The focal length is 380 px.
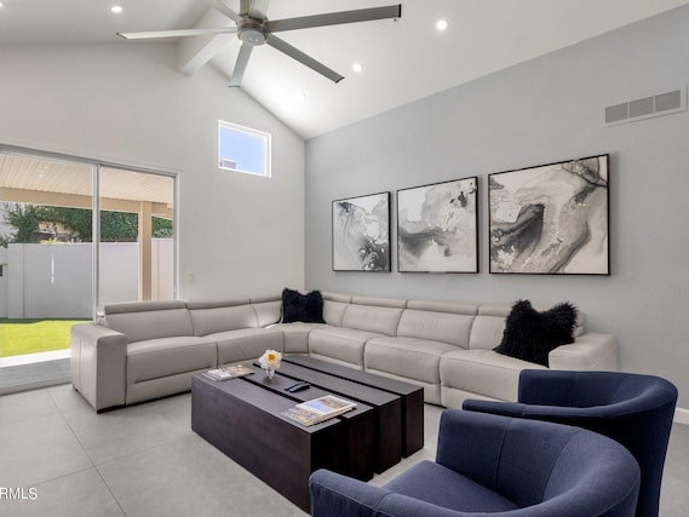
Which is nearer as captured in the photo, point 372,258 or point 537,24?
point 537,24

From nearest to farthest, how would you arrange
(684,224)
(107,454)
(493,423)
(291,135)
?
(493,423) < (107,454) < (684,224) < (291,135)

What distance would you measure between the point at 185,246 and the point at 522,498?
177 inches

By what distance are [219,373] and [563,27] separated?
13.6 ft

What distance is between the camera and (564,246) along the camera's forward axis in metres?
3.53

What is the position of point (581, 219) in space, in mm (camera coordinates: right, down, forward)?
(2104, -344, 3441)

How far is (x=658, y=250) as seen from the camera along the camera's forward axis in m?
3.11

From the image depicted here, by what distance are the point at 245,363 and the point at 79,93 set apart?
134 inches

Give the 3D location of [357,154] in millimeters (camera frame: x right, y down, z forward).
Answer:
(182, -1459, 5375)

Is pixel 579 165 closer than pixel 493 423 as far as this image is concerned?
No

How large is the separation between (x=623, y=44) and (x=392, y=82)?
2.18 metres

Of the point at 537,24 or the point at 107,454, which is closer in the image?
the point at 107,454

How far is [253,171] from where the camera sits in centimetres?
567

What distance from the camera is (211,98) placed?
5113 mm

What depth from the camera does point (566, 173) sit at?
3.54m

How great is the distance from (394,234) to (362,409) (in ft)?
9.93

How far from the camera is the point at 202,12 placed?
404cm

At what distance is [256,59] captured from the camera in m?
4.81

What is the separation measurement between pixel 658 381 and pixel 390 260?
3.54 m

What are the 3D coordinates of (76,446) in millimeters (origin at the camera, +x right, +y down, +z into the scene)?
(-1842, 1291, 2602)

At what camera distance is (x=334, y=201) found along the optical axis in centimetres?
569

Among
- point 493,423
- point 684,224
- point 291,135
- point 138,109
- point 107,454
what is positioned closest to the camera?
point 493,423

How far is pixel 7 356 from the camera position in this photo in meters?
3.75
